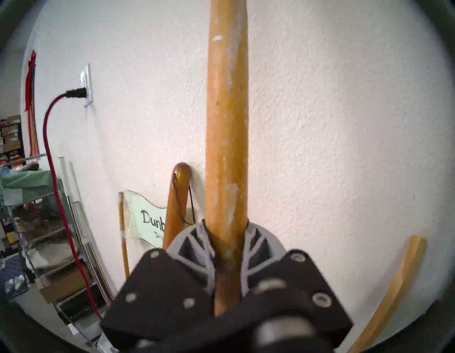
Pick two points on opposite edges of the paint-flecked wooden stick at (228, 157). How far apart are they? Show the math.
True size ≈ 2.2 cm
Edge pixels: (205, 157), (247, 157)
Apparent size = 247 - 205 = 42 px
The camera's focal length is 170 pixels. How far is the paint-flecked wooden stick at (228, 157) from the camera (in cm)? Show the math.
Depth = focal length × true size / apparent size = 170 × 2.2 / 42 = 8.9 cm
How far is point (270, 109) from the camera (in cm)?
22.0
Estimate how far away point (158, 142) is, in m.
0.332
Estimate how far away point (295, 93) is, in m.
0.201
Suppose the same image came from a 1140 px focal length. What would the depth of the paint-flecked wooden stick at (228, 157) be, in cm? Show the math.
Depth = focal length × true size / apparent size = 1140 × 2.2 / 42 = 59.7 cm
